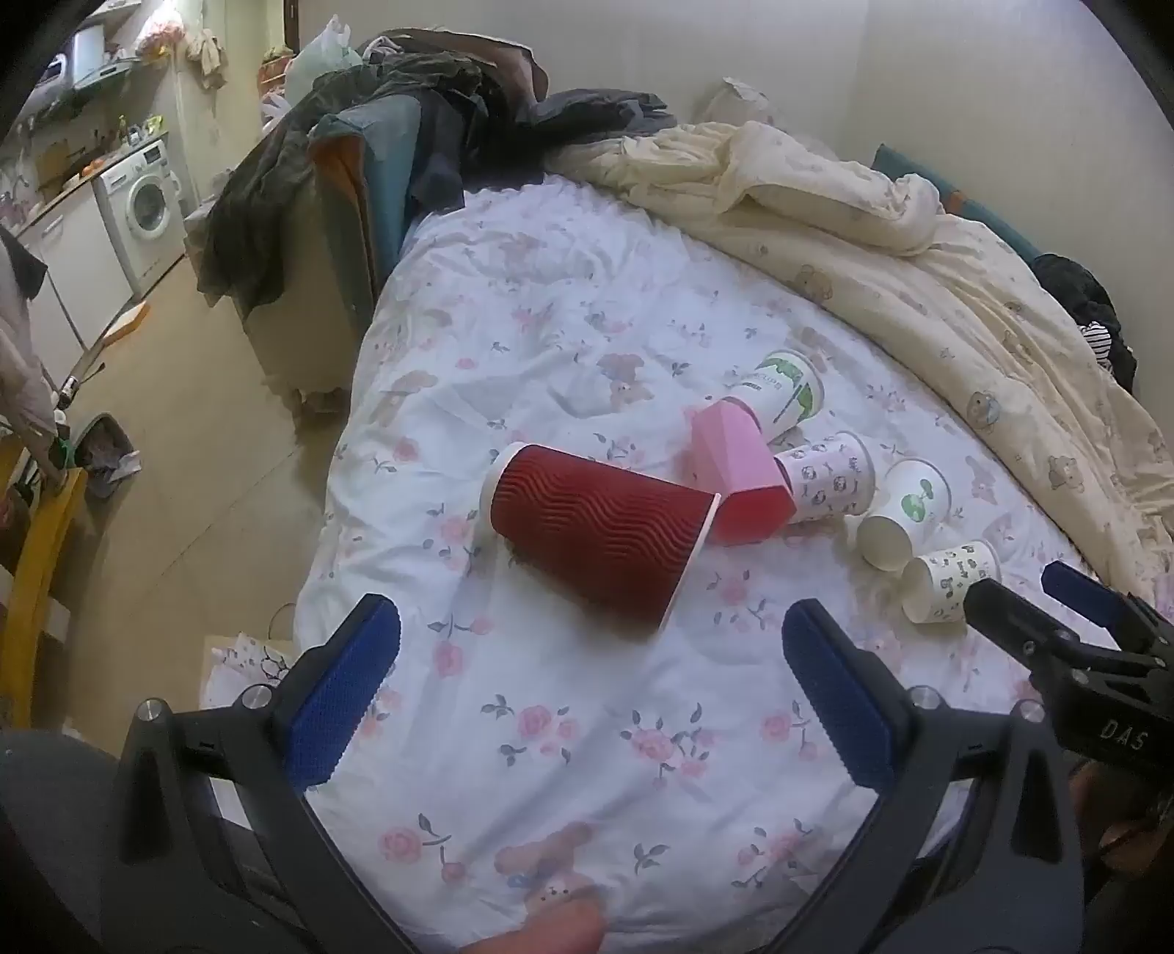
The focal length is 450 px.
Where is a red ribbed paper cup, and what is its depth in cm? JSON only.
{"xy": [621, 538], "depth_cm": 23.1}
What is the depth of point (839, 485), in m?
0.294
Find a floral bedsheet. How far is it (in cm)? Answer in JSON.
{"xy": [532, 759], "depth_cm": 19.8}
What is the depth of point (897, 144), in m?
1.141
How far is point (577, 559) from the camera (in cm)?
24.3
